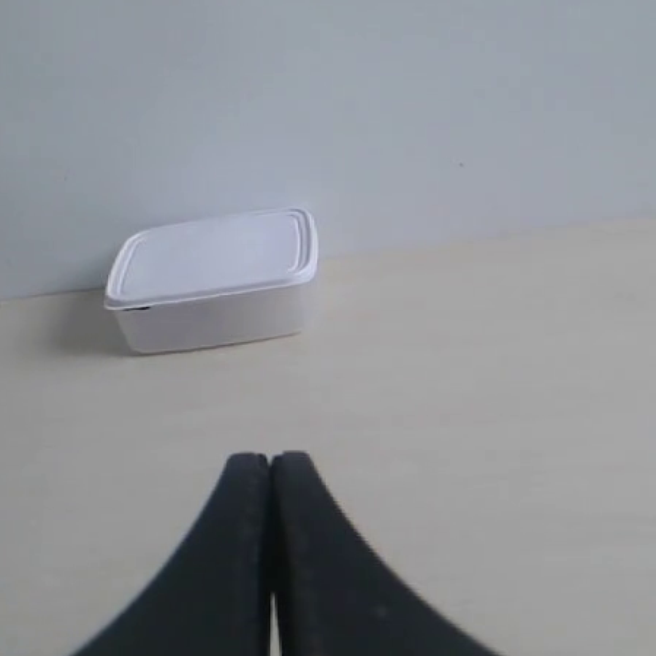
Measured across, the white container at <222, 281> comes to eighteen centimetres.
The camera sees the white container at <222, 281> at a depth of sixty-two centimetres.
